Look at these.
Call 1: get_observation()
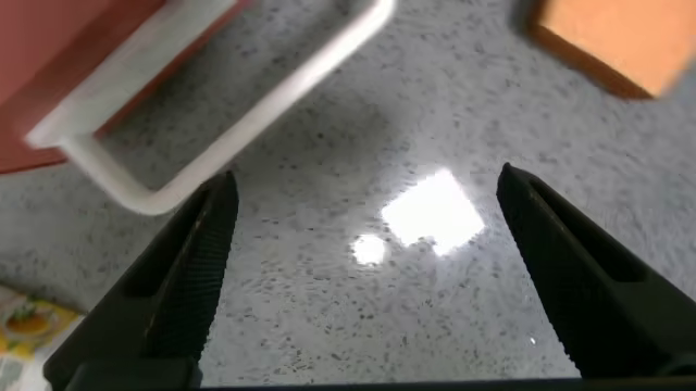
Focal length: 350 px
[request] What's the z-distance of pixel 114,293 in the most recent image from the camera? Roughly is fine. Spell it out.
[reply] Eight centimetres
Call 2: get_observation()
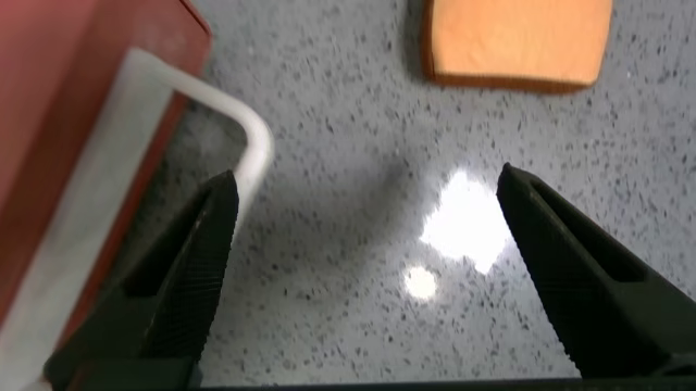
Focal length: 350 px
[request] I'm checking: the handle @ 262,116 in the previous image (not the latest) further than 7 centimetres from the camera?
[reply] Yes
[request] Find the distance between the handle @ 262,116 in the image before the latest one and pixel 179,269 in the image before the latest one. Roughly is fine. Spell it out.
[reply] Eight centimetres
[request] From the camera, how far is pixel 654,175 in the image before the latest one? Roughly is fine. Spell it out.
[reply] Twenty-one centimetres
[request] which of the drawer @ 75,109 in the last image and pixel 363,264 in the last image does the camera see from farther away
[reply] Pixel 363,264 in the last image
